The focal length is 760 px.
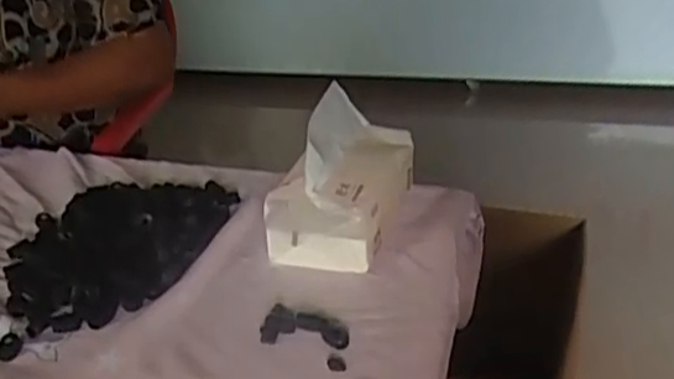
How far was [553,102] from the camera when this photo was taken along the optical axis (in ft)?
6.71

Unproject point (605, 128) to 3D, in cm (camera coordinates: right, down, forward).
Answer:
(74.0, -16.9, 209.5)

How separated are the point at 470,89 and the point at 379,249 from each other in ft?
5.22

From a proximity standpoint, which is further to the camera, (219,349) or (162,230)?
(162,230)

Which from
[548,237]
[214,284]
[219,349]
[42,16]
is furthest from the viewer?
[548,237]

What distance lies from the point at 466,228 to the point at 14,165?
486 millimetres

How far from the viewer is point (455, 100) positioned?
2120 millimetres

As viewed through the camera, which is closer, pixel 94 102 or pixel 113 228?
pixel 113 228

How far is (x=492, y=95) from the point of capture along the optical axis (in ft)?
6.96

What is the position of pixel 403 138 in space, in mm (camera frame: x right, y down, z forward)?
(63, -48, 719)

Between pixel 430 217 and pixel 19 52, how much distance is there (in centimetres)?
53.5

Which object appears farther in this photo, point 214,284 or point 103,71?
point 103,71

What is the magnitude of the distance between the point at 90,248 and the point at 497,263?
58.4 centimetres

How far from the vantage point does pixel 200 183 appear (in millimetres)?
767

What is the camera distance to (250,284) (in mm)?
626

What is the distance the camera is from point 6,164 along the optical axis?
2.721 ft

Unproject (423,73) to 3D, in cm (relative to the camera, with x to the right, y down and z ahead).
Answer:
(24.7, -33.0, 217.0)

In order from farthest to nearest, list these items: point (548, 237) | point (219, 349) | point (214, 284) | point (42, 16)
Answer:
point (548, 237)
point (42, 16)
point (214, 284)
point (219, 349)

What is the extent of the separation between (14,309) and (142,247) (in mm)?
110

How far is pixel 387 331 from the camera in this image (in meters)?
0.57

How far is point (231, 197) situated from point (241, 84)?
4.701 feet

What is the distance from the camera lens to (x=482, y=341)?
1.08 m

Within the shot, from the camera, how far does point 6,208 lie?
0.76 meters
